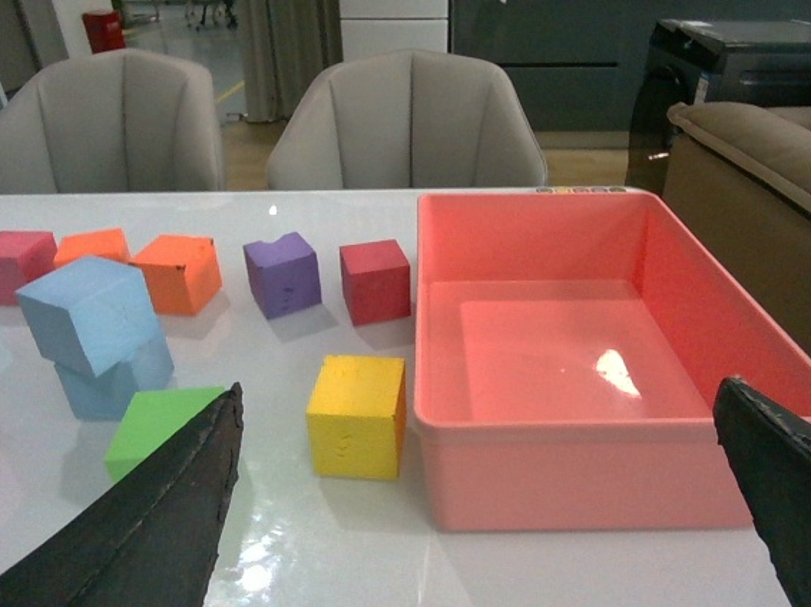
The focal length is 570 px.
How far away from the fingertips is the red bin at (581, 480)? 26.9 centimetres
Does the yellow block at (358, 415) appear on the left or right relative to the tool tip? left
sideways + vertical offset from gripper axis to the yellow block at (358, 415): left 4.2 centimetres, down 19.9 centimetres
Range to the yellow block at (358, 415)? 37.2 centimetres
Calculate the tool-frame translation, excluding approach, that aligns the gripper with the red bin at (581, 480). right 9.2 centimetres, down 20.3 centimetres
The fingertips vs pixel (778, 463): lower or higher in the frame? higher
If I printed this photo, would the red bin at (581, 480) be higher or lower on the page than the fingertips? lower
